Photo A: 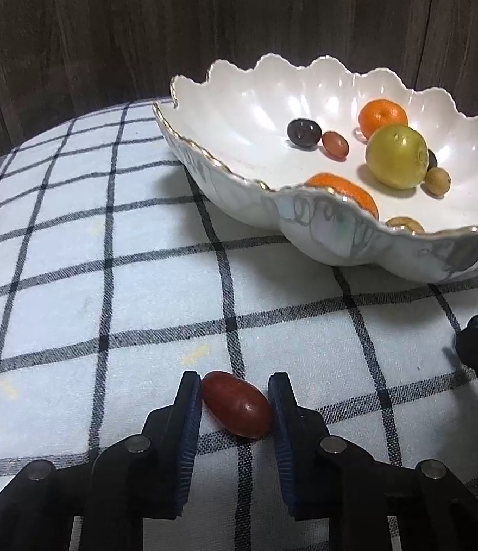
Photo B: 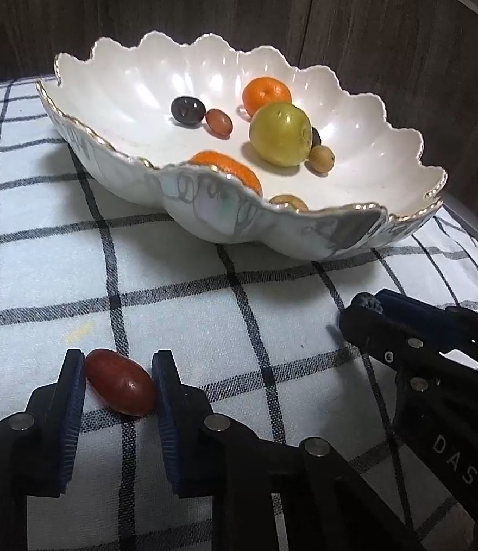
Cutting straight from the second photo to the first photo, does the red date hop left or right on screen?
Right.
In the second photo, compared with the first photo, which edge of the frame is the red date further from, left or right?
Right.
